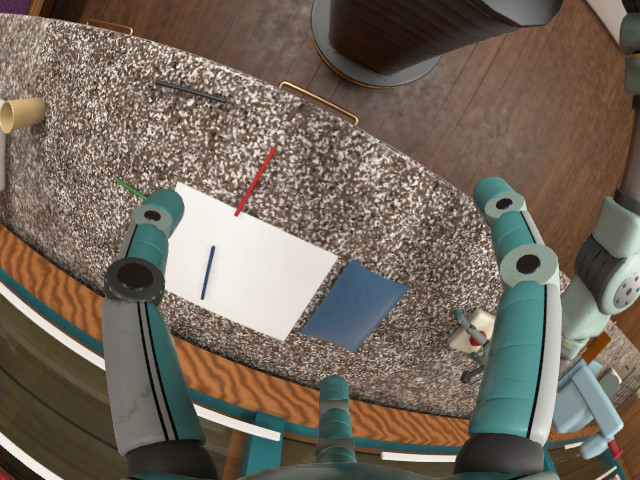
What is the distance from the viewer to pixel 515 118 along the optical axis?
1220mm

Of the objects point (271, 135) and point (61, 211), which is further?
point (61, 211)

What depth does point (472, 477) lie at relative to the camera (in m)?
0.031

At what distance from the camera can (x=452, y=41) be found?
0.384 meters

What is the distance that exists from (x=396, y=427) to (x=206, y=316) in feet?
1.964

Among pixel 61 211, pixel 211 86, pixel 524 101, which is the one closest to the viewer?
pixel 211 86

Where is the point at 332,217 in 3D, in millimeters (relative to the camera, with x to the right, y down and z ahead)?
(22, -39, 507)

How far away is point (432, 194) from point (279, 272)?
0.321 metres

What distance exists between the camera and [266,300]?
589 mm

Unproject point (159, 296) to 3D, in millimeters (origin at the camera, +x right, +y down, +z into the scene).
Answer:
(-43, 15, 68)

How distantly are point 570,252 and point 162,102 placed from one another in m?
2.447

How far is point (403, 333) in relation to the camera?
2.080 ft

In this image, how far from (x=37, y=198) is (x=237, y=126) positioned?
0.597 meters

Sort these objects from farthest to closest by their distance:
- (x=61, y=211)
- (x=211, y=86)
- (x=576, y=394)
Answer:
(x=576, y=394), (x=61, y=211), (x=211, y=86)

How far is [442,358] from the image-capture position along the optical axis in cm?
68.0

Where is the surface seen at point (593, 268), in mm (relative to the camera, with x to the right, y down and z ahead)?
(333, 35, 241)

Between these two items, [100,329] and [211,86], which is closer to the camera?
[211,86]

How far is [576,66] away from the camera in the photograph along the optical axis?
40.13 inches

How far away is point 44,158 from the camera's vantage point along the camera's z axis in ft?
1.453

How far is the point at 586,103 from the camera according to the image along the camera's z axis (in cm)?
111.2

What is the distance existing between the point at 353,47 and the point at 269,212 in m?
0.633

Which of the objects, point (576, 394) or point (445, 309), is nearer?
point (445, 309)

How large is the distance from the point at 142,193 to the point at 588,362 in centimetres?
134.0
